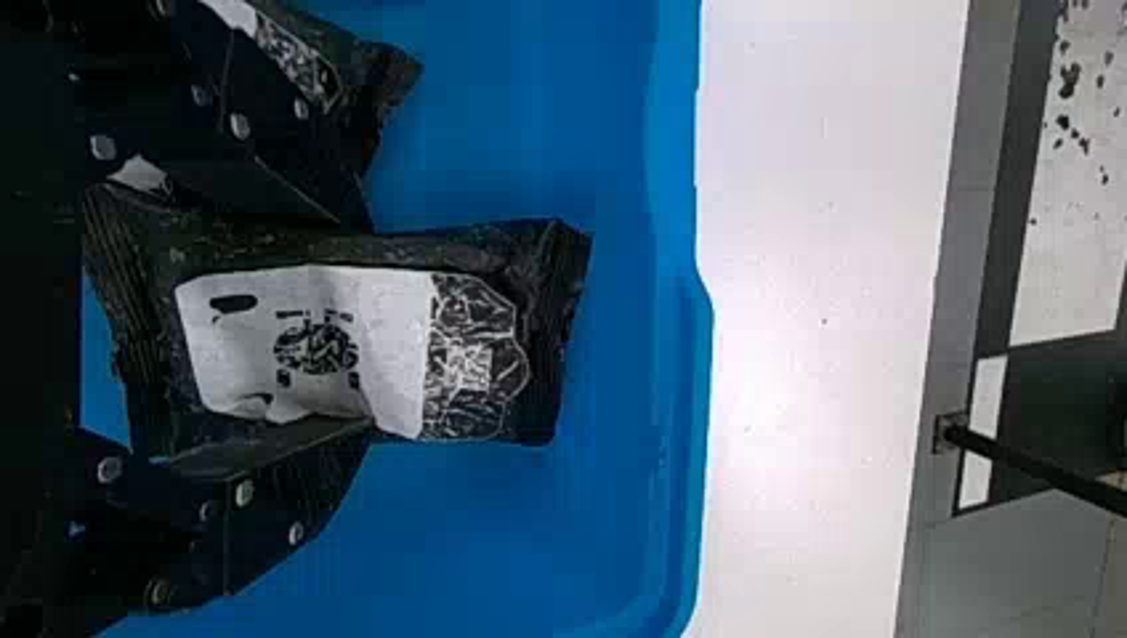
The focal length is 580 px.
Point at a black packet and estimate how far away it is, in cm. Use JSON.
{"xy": [498, 272], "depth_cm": 16.3}
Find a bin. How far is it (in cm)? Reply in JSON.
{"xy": [490, 538], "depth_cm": 21.0}
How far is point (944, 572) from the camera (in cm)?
154.6
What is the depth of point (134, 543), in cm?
10.0
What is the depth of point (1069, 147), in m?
1.367
